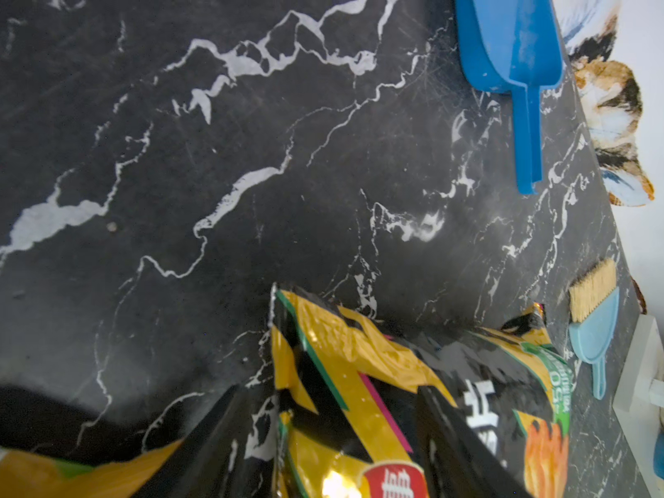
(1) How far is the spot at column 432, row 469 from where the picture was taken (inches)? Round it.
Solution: 4 in
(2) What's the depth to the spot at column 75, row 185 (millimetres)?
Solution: 103 mm
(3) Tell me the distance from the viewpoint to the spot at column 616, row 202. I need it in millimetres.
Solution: 379 mm
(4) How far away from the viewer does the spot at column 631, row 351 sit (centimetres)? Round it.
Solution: 40 cm
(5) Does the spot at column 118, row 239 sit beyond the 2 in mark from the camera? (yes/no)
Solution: yes
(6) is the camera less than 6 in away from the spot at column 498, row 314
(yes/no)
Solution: no
